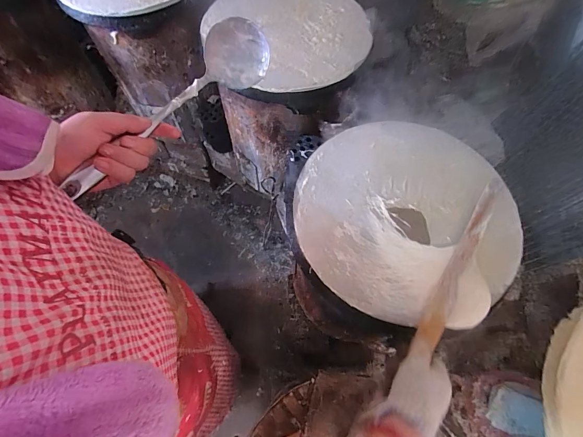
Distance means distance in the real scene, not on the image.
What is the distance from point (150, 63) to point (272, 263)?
868 mm

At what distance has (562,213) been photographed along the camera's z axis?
134.7cm

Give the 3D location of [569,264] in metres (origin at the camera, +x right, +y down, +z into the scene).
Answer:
(0.548, 0.091, 0.605)

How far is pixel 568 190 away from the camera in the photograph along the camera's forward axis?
52.02 inches

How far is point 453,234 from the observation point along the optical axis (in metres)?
0.498

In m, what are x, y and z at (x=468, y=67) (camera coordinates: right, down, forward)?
(0.785, -0.672, 1.363)

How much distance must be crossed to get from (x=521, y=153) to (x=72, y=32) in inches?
74.30

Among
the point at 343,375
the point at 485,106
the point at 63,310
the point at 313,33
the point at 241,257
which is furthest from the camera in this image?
the point at 485,106

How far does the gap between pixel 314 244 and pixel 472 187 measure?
29.6cm

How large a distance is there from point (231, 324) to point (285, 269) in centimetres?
31.9

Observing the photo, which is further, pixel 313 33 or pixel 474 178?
pixel 313 33

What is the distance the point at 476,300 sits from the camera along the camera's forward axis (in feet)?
1.500

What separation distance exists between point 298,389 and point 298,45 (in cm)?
68.9

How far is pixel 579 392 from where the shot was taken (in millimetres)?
446

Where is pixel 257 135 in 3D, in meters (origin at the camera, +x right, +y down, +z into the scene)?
(-0.090, -0.218, 0.808)

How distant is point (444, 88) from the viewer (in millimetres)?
1431

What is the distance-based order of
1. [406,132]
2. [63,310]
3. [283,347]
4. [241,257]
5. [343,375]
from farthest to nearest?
1. [241,257]
2. [283,347]
3. [406,132]
4. [343,375]
5. [63,310]

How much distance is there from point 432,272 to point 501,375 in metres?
0.319

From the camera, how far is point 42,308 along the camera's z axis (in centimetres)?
18.8

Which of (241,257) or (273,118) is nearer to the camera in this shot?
(273,118)

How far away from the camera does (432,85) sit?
1446mm

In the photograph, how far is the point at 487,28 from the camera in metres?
1.239

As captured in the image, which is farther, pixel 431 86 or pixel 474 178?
pixel 431 86
